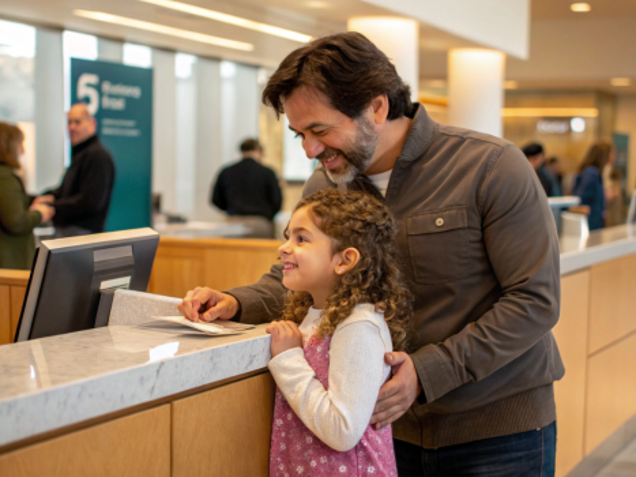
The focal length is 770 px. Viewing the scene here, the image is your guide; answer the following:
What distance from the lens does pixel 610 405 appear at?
12.3 ft

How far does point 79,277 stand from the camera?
1.55 metres

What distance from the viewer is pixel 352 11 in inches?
213

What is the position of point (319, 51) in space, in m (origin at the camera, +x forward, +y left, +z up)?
(1.54, 0.00, 0.37)

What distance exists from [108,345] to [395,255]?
1.93 ft

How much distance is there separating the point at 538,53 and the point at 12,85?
24.4 feet

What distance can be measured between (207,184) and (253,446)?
35.6 ft

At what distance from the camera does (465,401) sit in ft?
5.21

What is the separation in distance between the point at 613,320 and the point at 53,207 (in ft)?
11.1

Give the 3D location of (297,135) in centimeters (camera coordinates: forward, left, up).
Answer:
(167, 4, 22)

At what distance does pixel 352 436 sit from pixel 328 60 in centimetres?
72

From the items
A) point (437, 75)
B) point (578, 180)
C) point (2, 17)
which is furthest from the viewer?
point (437, 75)

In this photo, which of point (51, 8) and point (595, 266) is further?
point (51, 8)

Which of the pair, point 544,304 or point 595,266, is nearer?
point 544,304

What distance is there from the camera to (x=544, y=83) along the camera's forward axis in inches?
497

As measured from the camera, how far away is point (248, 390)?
4.59ft

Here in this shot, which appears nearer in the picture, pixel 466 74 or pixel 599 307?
pixel 599 307

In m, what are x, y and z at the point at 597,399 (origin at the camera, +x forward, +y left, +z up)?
(3.56, -1.30, -0.75)

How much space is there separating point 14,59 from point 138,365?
8405mm

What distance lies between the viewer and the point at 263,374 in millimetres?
1435

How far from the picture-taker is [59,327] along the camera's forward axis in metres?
1.57

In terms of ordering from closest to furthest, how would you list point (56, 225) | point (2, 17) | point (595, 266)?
point (595, 266) < point (56, 225) < point (2, 17)

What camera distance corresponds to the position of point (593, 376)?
3476mm
